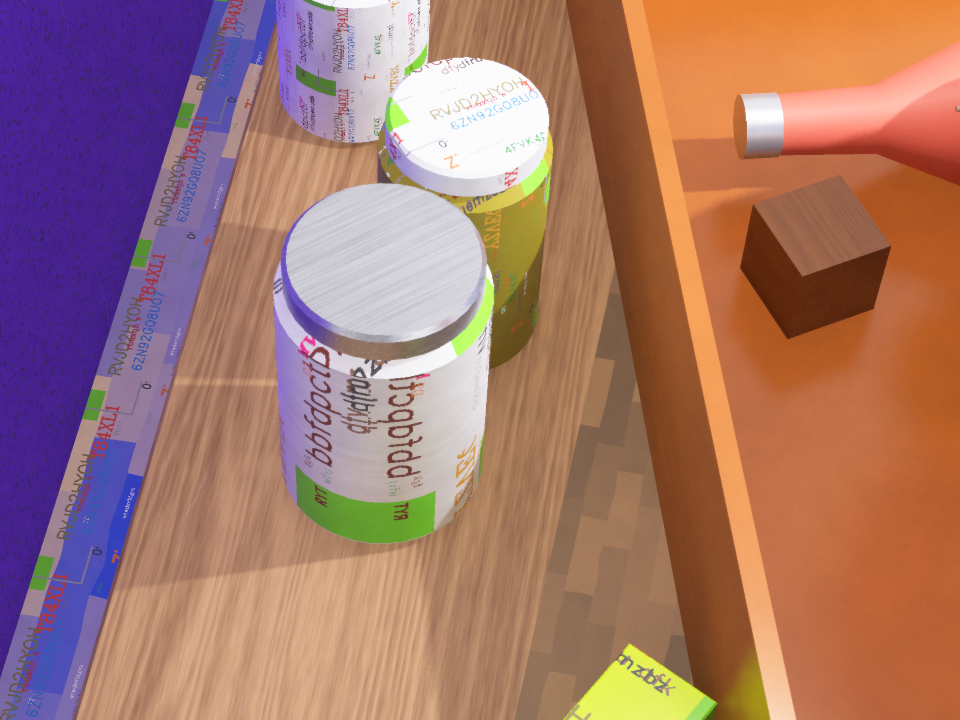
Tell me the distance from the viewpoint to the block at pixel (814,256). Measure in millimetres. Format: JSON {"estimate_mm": 1034}
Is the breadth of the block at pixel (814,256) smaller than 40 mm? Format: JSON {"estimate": false}
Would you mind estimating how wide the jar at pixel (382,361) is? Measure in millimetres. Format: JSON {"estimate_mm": 83}
